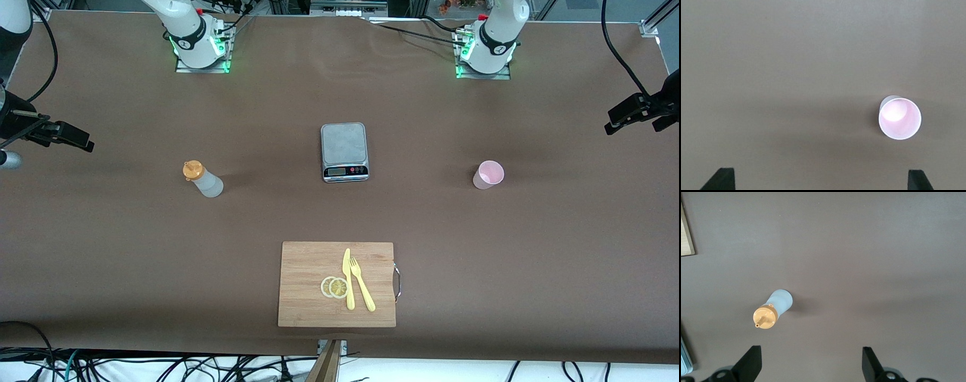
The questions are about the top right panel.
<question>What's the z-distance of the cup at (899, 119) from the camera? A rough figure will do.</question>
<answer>0.61 m</answer>
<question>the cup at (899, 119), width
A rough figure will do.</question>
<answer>0.08 m</answer>
